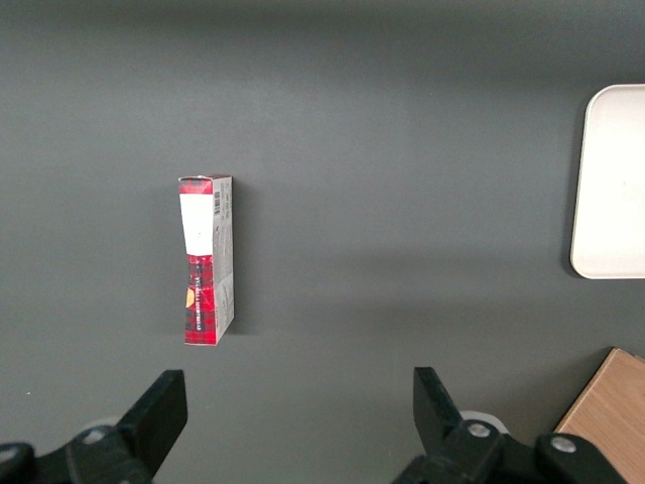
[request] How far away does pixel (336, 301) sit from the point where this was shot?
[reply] 21.9 inches
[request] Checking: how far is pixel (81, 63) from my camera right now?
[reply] 19.4 inches
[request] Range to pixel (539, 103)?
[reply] 20.1 inches
